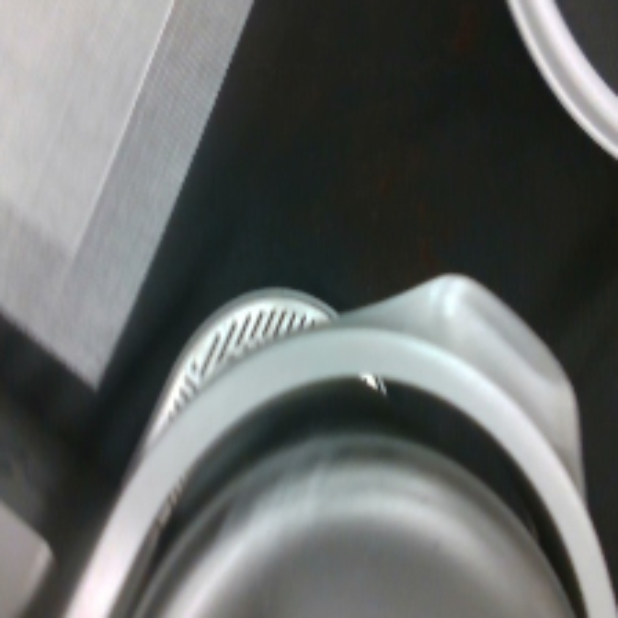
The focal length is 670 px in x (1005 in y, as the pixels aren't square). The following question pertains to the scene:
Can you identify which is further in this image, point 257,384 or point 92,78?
point 92,78

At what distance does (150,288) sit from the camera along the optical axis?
426mm

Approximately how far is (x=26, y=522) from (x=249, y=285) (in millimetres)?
176

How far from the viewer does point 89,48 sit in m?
0.424

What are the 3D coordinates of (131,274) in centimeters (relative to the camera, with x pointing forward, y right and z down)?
(42.5, -11.8, -1.5)

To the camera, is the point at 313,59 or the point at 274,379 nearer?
the point at 274,379

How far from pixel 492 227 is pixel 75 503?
27.8 centimetres

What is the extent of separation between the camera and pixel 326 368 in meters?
0.132

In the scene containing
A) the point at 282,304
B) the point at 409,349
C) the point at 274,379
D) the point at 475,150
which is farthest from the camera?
the point at 475,150

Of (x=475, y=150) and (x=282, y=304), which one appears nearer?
(x=282, y=304)

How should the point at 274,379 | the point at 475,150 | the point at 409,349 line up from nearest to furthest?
the point at 274,379 → the point at 409,349 → the point at 475,150

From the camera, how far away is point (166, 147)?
0.428 m

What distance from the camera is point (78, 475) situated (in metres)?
0.382

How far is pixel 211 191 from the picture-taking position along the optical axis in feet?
1.410

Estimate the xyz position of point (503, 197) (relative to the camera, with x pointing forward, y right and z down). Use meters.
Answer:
(0.448, 0.122, -0.050)

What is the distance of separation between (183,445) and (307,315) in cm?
27.6

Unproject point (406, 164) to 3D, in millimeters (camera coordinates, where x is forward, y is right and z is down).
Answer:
(442, 57, -64)

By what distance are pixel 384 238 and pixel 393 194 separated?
0.020 meters

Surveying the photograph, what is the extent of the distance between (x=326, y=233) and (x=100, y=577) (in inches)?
12.20

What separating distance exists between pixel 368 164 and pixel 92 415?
0.203 meters

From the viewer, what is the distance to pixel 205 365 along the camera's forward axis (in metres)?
0.408

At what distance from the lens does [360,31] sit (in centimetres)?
43.8

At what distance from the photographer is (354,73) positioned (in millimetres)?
438
